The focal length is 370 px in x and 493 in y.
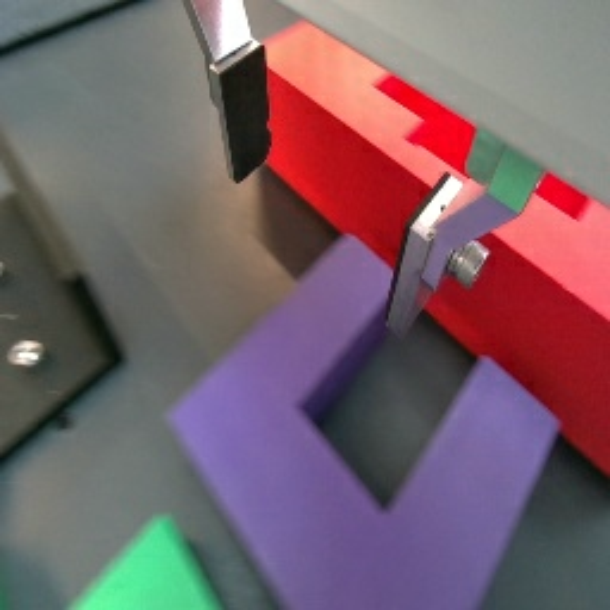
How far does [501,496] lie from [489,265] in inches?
2.60

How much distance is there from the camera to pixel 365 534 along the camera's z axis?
114 millimetres

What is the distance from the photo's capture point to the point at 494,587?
0.441 ft

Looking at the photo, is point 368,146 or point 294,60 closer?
point 368,146

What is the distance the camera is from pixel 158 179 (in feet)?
0.770

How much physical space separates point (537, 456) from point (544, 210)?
0.073m

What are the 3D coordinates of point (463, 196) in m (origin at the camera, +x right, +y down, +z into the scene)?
(0.047, -0.023, 0.106)

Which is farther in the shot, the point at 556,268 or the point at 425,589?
the point at 556,268

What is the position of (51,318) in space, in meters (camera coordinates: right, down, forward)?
(-0.119, 0.005, 0.177)

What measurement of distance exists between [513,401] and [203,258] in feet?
0.509

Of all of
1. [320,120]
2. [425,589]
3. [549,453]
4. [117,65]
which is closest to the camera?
[425,589]

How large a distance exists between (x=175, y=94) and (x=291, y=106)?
13.1cm

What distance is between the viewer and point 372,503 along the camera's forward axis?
0.118 m

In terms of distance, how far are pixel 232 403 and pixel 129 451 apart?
55mm

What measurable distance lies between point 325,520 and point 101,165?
0.220 metres

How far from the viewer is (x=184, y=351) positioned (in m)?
0.177

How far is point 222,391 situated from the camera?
0.443 ft

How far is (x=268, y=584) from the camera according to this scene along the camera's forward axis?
0.133m

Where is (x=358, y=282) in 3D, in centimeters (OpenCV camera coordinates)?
(2.6, -0.7, 16.0)

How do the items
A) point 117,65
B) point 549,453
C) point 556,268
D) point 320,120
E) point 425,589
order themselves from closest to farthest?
point 425,589 < point 556,268 < point 549,453 < point 320,120 < point 117,65

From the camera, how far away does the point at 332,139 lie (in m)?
0.185

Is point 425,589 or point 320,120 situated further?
point 320,120

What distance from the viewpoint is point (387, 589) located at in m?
0.107
